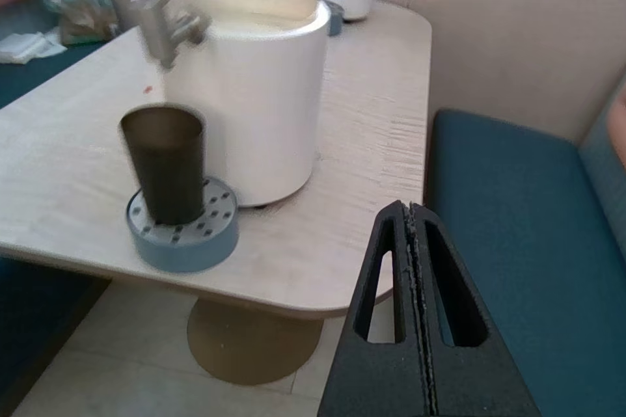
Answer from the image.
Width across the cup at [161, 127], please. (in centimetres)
~6.5 centimeters

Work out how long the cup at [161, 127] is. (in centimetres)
~12.6 centimeters

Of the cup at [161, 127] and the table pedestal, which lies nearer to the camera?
the cup

